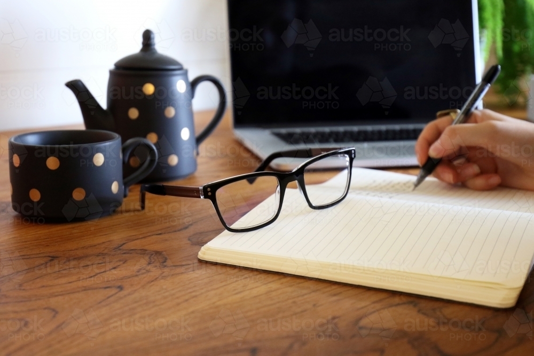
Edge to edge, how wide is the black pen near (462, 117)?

0.010m

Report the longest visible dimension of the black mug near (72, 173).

0.129m

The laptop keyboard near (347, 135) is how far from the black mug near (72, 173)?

0.402m

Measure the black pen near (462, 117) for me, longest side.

0.155m

